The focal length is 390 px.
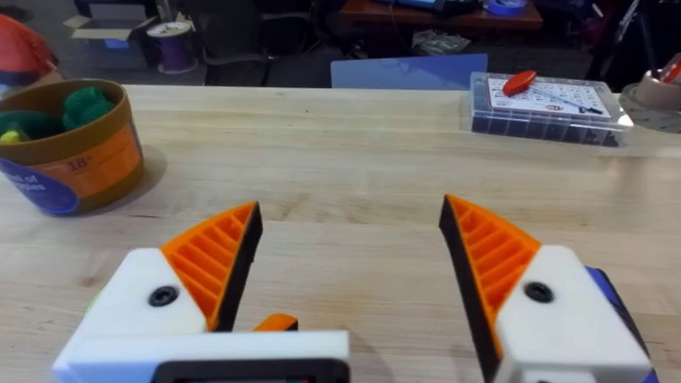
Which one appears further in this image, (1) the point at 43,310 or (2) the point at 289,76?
(2) the point at 289,76

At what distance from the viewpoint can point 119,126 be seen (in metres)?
0.402

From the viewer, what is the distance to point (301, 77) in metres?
1.576

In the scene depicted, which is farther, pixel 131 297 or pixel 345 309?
pixel 345 309

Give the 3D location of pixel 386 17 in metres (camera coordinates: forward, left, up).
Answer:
(1.346, -0.145, 0.583)

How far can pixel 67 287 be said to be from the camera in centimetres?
34.5

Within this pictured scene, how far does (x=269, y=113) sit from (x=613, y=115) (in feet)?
1.536

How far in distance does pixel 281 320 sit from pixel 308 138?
33.7 cm

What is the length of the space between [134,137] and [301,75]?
1222 mm

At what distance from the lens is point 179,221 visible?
40.8 centimetres

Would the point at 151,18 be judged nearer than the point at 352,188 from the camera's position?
No

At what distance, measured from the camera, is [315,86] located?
1529mm

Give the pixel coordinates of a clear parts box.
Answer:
(543, 106)

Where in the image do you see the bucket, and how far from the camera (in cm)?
(69,160), 37.1 cm

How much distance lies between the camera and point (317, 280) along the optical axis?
1.147 ft

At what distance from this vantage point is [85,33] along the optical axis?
9.150 ft

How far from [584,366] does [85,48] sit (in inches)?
141.61

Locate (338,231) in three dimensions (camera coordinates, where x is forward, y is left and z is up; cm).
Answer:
(39.6, 0.6, -4.6)

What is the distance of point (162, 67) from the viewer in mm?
2870
